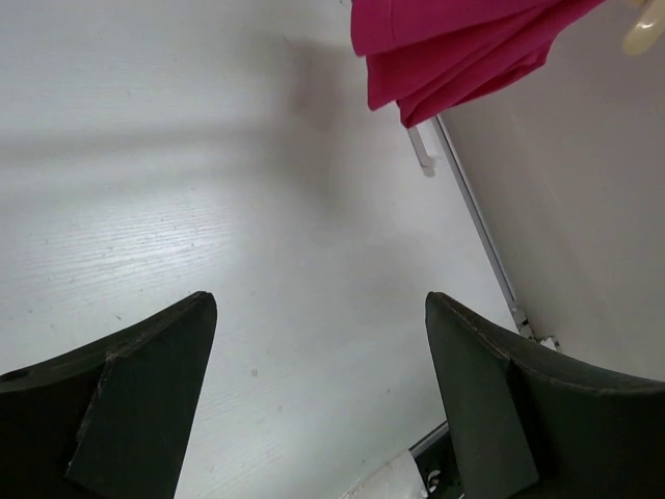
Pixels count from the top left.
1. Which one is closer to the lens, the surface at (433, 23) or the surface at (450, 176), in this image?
The surface at (433, 23)
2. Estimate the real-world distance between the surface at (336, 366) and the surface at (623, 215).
Approximately 486 millimetres
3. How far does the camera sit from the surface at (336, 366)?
Approximately 475 millimetres
